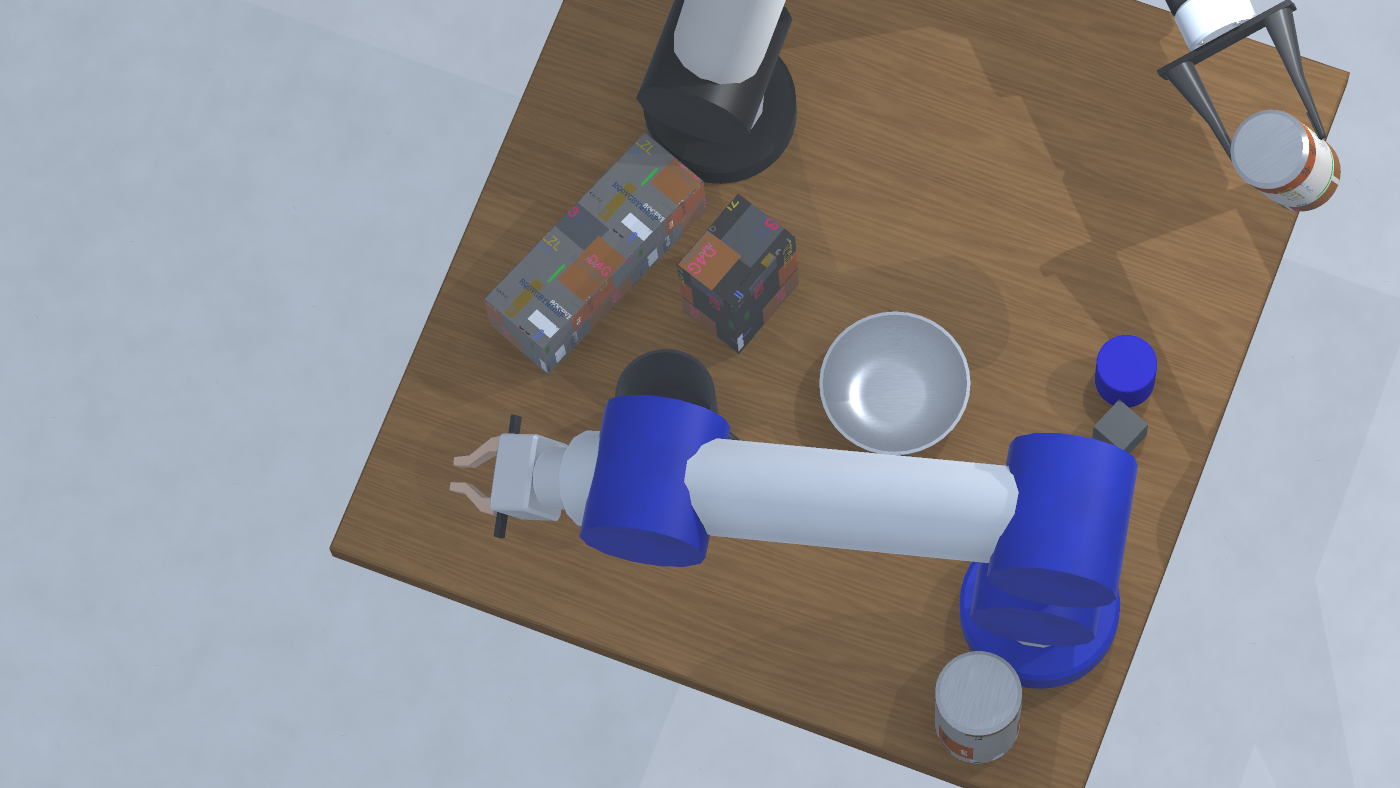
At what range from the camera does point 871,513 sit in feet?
12.636

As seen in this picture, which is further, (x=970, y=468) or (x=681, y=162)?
(x=681, y=162)

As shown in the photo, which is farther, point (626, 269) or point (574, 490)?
point (626, 269)

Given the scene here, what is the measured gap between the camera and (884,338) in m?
4.208

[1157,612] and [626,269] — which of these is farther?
[1157,612]

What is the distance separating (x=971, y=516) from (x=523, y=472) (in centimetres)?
40.0

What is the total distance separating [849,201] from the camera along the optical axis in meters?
4.263

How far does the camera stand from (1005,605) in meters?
3.924

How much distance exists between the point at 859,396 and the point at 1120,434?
0.777 ft

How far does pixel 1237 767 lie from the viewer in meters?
5.005

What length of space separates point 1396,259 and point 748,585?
50.70 inches

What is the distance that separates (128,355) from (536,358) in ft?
3.657

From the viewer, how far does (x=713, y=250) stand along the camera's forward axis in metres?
4.120

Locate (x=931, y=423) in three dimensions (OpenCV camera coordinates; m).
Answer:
(0.206, 0.026, 4.186)

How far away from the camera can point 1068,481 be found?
3.813 metres

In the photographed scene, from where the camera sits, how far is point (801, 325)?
4.229 metres

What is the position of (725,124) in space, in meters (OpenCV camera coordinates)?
(0.022, -0.237, 4.144)
